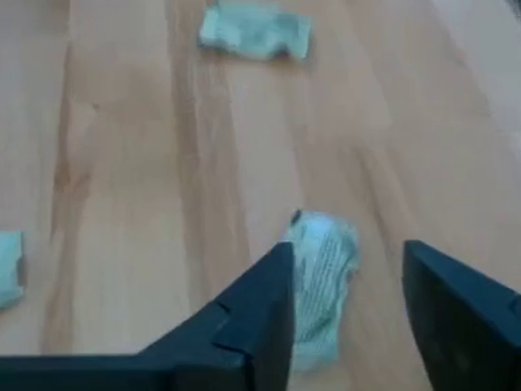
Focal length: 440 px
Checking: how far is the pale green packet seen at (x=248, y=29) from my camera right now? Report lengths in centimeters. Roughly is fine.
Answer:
21
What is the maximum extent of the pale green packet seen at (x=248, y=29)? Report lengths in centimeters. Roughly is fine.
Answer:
5
